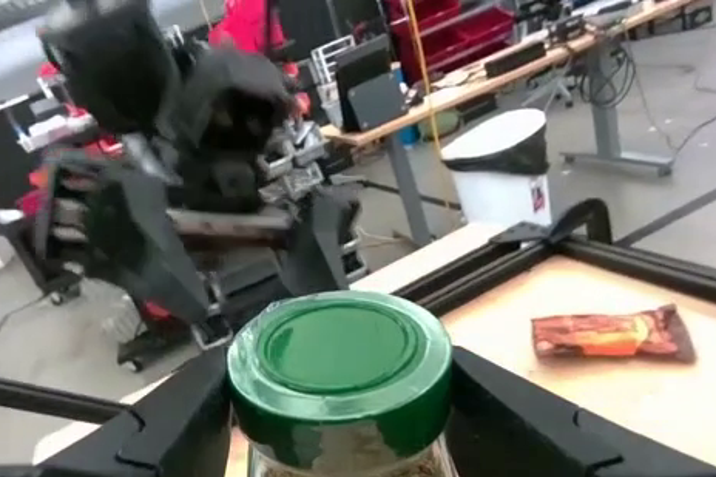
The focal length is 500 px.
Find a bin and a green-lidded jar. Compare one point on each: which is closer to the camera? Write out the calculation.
Bin: pixel (496, 162), depth ≈ 191.9 cm
Green-lidded jar: pixel (338, 360), depth ≈ 9.2 cm
Compare the depths: 9.2 < 191.9
Answer: green-lidded jar
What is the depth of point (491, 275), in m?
0.616
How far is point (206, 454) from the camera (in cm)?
8.2
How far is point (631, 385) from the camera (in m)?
0.414
